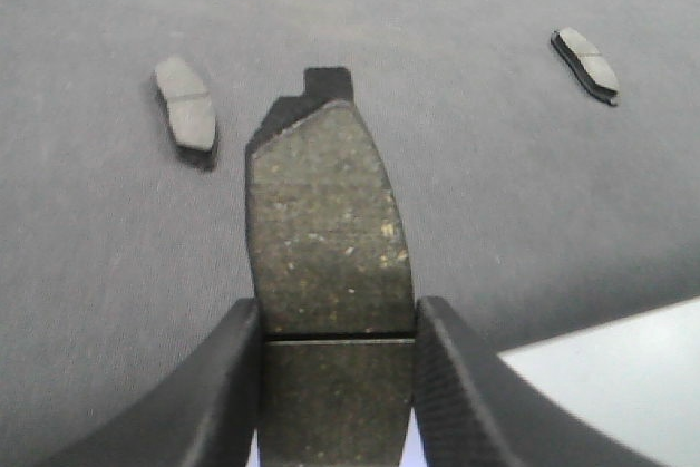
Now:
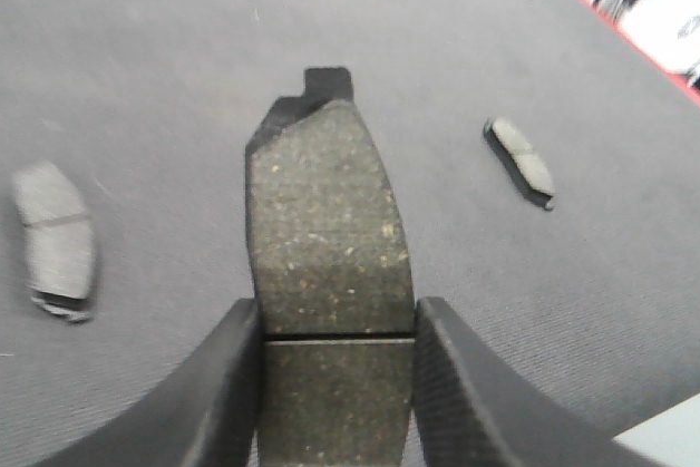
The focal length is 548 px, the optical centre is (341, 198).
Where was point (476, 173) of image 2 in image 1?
[542, 74]
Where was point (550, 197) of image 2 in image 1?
[615, 93]
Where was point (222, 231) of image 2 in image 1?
hidden
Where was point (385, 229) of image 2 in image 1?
moved
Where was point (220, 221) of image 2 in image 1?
hidden
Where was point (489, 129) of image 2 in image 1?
[557, 37]
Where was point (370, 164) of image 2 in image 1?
moved
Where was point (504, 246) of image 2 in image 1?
[567, 134]
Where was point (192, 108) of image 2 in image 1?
[284, 21]
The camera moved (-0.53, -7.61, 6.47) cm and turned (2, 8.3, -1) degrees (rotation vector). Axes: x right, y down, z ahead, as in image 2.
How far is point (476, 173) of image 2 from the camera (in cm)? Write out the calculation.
In image 1: (542, 74)
Lens distortion: small
Corrected for the turn = (542, 74) rotated by (-2, -8.3, 1) degrees = (457, 101)
Parallax in y = 101 - 173 = -72 px
Pixels from centre = 101 - 198 = -97 px
Depth = (focal length · move down - pixels from centre · move ahead) / parallax = (548 · (-7.61) - (-97) · 6.47) / (-72) = (-4170.28 - (-627.59)) / (-72) = -3542.69 / (-72) = 49.2 cm
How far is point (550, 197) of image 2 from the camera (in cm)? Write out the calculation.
In image 1: (615, 93)
Lens distortion: small
Corrected for the turn = (615, 93) rotated by (-2, -8.3, 1) degrees = (522, 122)
Parallax in y = 122 - 197 = -75 px
Pixels from centre = 122 - 198 = -76 px
Depth = (focal length · move down - pixels from centre · move ahead) / parallax = (548 · (-7.61) - (-76) · 6.47) / (-75) = (-4170.28 - (-491.72)) / (-75) = -3678.56 / (-75) = 49.0 cm
